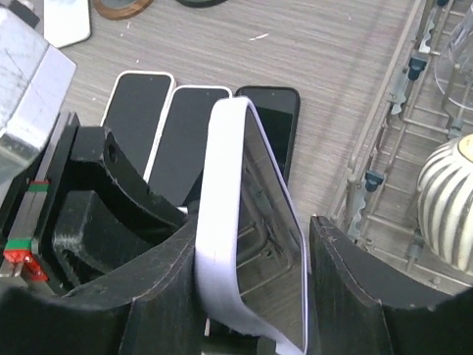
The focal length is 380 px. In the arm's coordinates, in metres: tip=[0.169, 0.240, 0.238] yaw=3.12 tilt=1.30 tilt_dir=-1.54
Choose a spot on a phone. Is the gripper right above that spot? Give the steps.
Phone: pixel (265, 251)
Going straight down, the gripper lands at: (261, 226)
Offset right in the image ≈ -0.001 m
Offset up in the image ≈ -0.007 m
Image right, in the arm's axes = (cos(yaw), sin(yaw)) = (cos(3.12), sin(3.12)) = (-1.000, 0.022)
Image up, in the arm's axes = (-sin(yaw), cos(yaw)) = (-0.022, -1.000)
Move = offset right × image right + offset up × image up = -0.001 × (-1.000, 0.022) + (-0.007) × (-0.022, -1.000) = (0.001, 0.007) m
Goal = tip + move = (0.169, 0.240) + (0.001, 0.007) = (0.170, 0.247) m
Distance to move = √(0.001² + 0.007²) = 0.007 m
Lined up (within 0.02 m)? 0.007 < 0.02, so yes
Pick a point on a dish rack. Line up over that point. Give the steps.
Dish rack: pixel (405, 101)
Going straight down, the gripper lands at: (261, 226)
Offset right in the image ≈ 0.092 m
Offset up in the image ≈ 0.147 m
Image right, in the arm's axes = (cos(yaw), sin(yaw)) = (cos(3.12), sin(3.12)) = (-1.000, 0.022)
Image up, in the arm's axes = (-sin(yaw), cos(yaw)) = (-0.022, -1.000)
Move = offset right × image right + offset up × image up = 0.092 × (-1.000, 0.022) + 0.147 × (-0.022, -1.000) = (-0.095, -0.145) m
Goal = tip + move = (0.169, 0.240) + (-0.095, -0.145) = (0.074, 0.095) m
Distance to move = √((-0.095)² + (-0.145)²) = 0.173 m
Lined up to begin with (within 0.02 m)? 0.173 ≥ 0.02, so no
